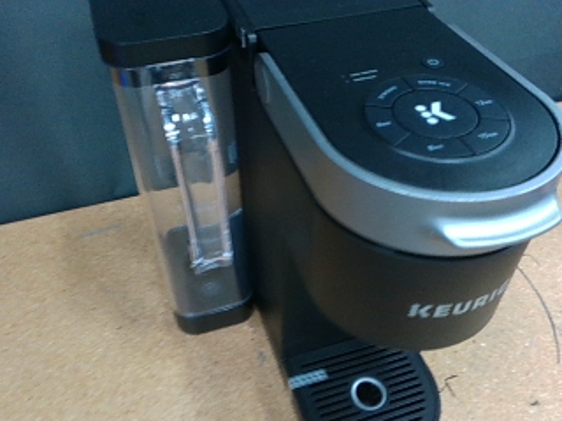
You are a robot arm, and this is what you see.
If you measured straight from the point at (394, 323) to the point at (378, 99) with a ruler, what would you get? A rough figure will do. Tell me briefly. Approximately 11cm.
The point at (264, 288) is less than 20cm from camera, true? no
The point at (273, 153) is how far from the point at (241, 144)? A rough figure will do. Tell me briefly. Estimated: 8cm.
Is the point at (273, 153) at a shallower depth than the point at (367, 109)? no
